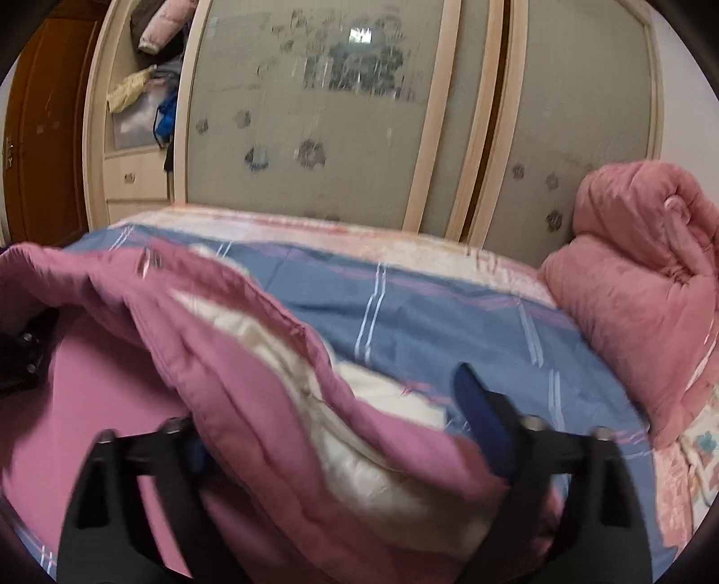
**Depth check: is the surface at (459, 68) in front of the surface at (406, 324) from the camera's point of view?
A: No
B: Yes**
A

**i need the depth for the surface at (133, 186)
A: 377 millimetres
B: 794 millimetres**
B

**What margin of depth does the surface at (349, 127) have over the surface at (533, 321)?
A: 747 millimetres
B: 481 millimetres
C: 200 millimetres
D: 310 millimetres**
C

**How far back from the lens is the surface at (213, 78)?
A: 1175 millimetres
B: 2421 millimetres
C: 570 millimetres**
C

